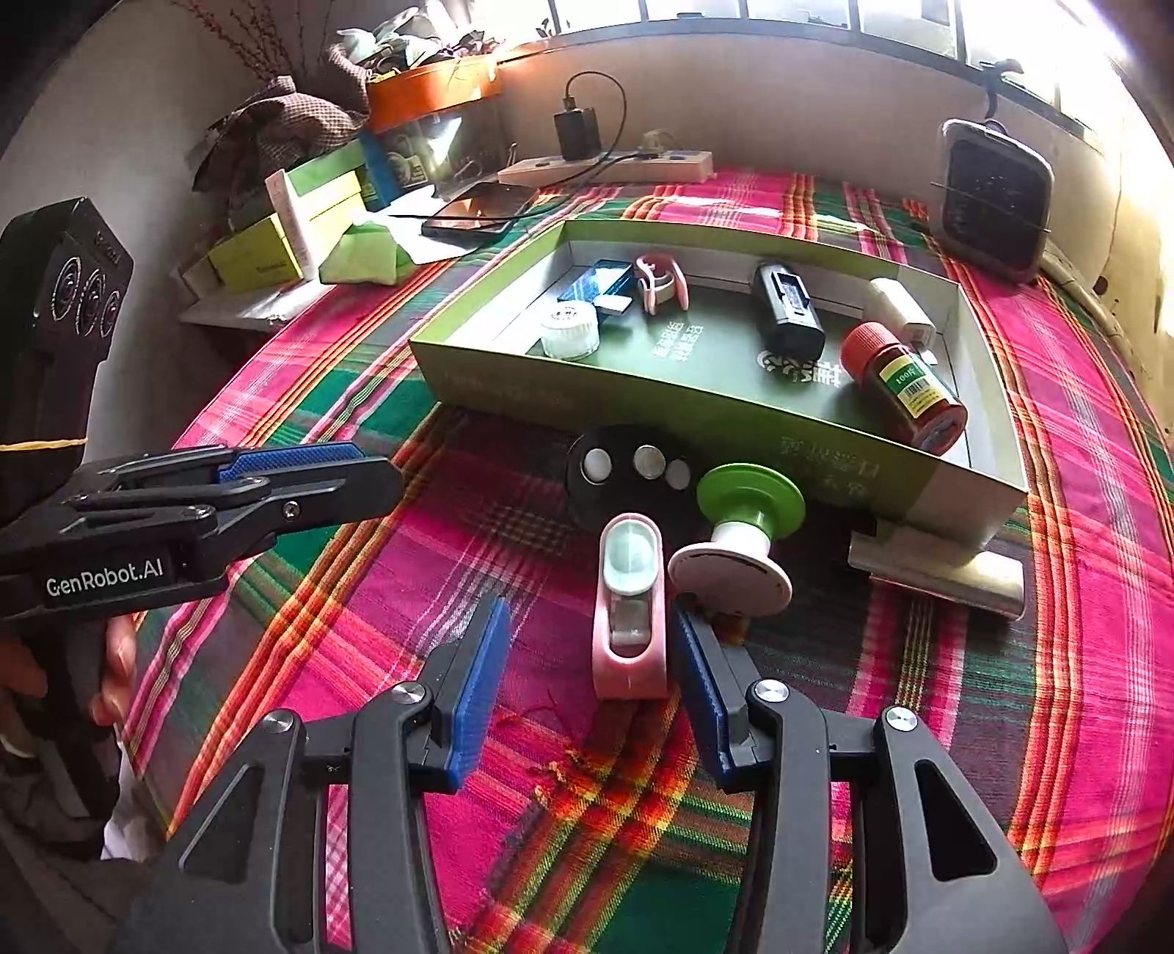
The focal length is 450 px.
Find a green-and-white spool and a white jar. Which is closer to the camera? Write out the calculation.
Green-and-white spool: at (738, 529), depth ~ 11.5 cm
White jar: at (569, 331), depth ~ 19.3 cm
Depths: 11.5 < 19.3
Answer: green-and-white spool
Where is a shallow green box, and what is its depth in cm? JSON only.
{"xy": [661, 401], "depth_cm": 14.0}
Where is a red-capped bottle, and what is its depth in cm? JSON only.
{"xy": [907, 386], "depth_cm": 12.8}
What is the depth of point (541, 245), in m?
0.238
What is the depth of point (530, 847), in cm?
9.2
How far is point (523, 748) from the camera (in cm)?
11.0
